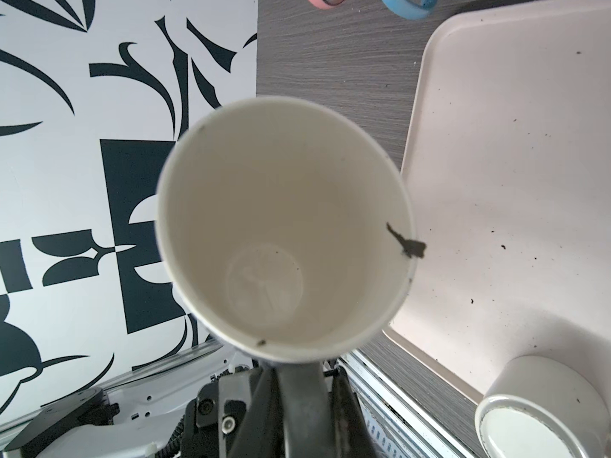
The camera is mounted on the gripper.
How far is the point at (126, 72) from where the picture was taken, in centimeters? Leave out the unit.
54.3

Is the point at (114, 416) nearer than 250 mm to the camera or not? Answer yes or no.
no

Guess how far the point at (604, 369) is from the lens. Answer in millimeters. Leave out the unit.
243

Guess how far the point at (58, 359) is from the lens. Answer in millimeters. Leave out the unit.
624

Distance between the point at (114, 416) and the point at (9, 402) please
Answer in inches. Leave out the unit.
17.6

